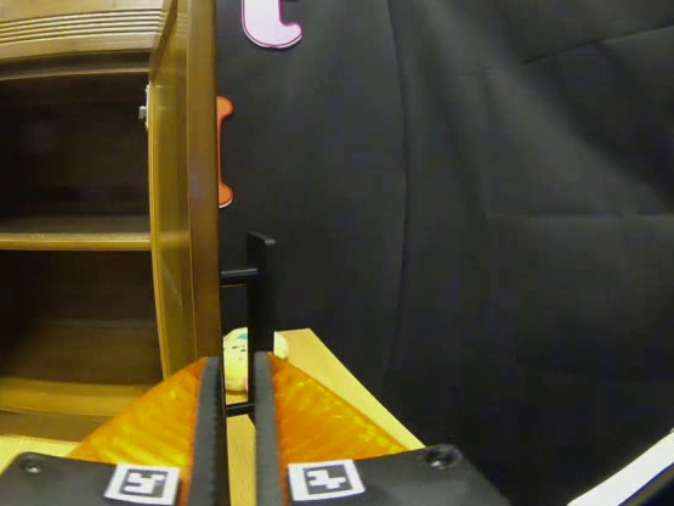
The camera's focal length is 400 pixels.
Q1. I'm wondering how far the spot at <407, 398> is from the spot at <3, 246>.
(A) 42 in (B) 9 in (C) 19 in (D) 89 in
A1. (A)

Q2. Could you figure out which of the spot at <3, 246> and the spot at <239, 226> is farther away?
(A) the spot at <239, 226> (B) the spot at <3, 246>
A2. (A)

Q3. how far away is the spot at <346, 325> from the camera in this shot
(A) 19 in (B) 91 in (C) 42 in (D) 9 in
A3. (C)

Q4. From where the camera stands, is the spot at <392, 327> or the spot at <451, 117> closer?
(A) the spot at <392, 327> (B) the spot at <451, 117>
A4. (B)

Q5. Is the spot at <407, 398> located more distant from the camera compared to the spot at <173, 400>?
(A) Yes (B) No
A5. (A)

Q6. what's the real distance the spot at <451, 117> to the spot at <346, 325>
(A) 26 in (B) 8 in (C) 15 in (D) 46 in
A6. (A)

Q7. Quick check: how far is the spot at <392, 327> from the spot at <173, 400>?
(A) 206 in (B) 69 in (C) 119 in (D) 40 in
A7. (D)

